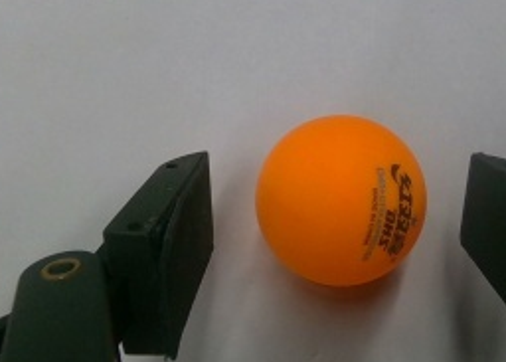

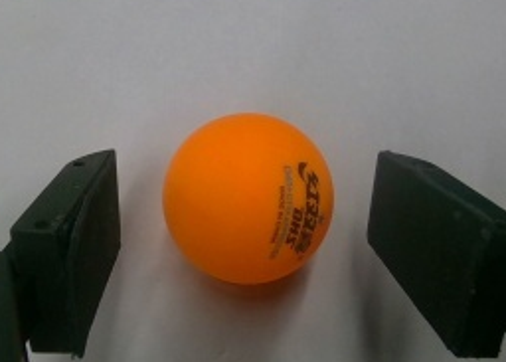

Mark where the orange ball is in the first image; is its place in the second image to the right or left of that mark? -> Left.
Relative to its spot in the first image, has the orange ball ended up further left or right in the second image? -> Left.
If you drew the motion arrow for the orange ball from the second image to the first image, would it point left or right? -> Right.
